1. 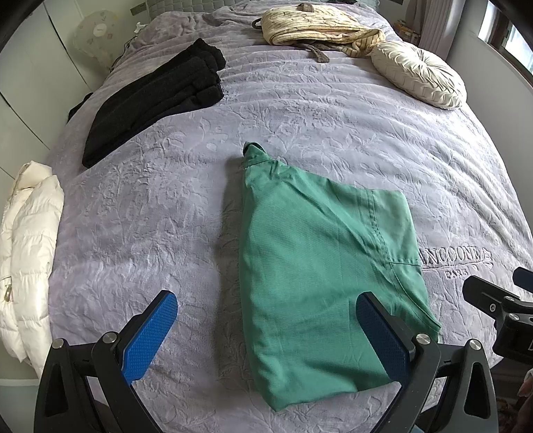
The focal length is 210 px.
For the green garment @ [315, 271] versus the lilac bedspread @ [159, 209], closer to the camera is the green garment.
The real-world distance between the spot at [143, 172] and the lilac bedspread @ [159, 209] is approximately 11.5 cm.
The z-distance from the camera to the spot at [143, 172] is 38.5 cm.
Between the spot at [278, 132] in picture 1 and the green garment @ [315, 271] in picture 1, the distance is 27.2 cm.
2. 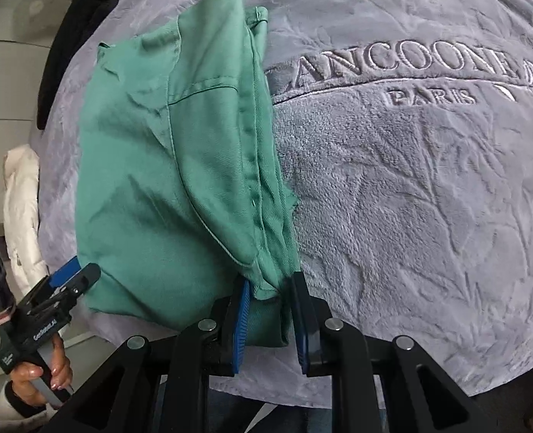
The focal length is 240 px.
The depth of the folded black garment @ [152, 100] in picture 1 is 41.8 cm.
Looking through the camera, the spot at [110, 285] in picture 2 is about 18.8 cm away.
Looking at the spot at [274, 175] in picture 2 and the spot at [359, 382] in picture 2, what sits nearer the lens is the spot at [359, 382] in picture 2.
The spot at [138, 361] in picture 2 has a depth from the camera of 5.4 cm.
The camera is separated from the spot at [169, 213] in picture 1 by 33.2 cm.
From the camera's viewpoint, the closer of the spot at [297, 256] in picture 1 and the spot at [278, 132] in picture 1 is the spot at [297, 256] in picture 1.
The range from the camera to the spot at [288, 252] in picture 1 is 25.3 cm.
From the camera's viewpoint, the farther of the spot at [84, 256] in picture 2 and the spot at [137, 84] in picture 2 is the spot at [84, 256] in picture 2.
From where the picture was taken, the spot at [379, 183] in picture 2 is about 11.2 cm away.
